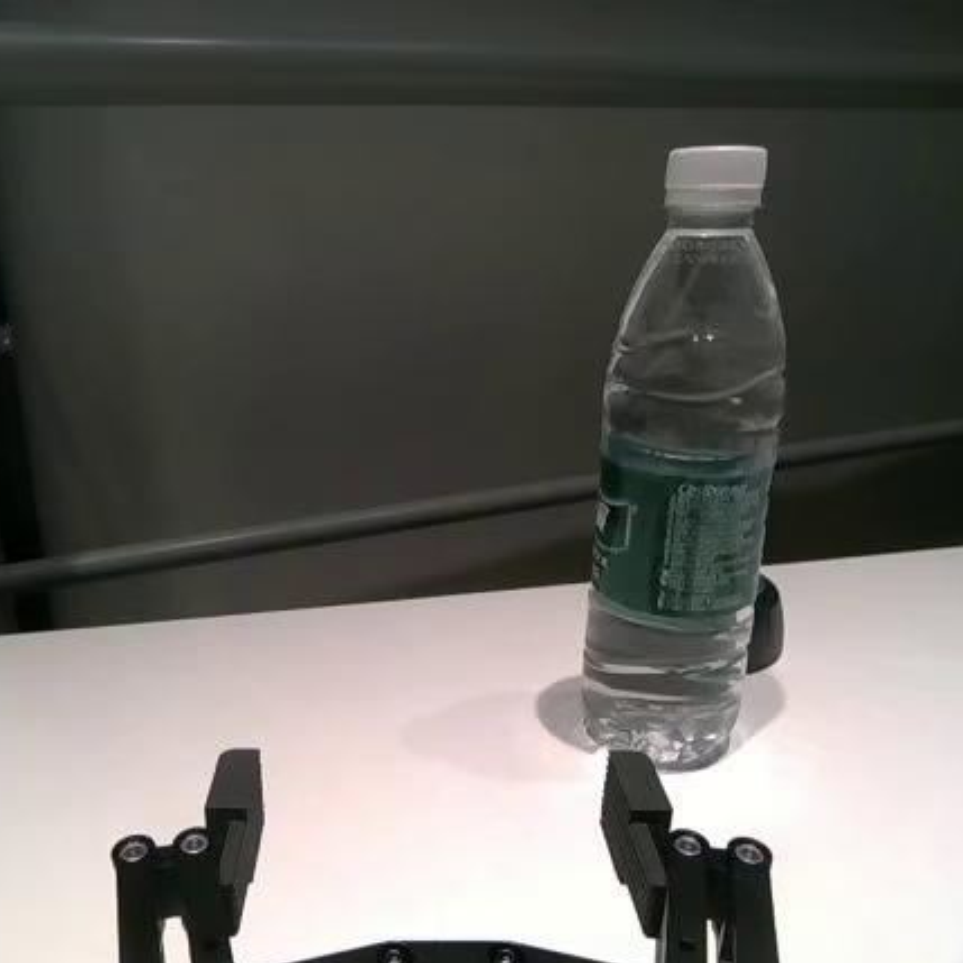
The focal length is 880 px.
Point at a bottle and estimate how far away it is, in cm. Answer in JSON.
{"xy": [696, 364], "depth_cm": 27.9}
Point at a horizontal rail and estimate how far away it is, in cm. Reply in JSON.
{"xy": [63, 571], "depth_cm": 67.6}
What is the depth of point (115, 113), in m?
0.736
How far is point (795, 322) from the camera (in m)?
1.032
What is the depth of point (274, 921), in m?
0.269
